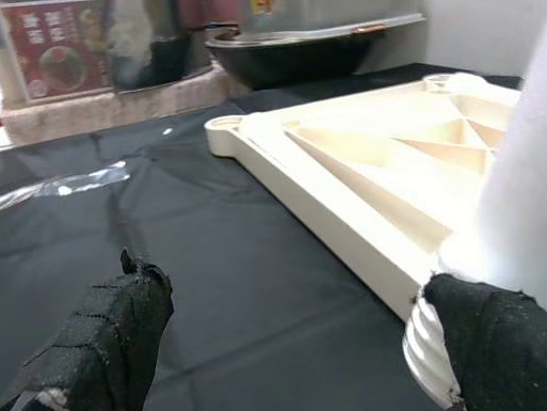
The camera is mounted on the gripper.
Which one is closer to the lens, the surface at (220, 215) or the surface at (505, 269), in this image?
surface at (505, 269)
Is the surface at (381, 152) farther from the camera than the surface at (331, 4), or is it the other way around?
surface at (331, 4)
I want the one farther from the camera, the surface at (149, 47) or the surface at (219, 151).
surface at (149, 47)
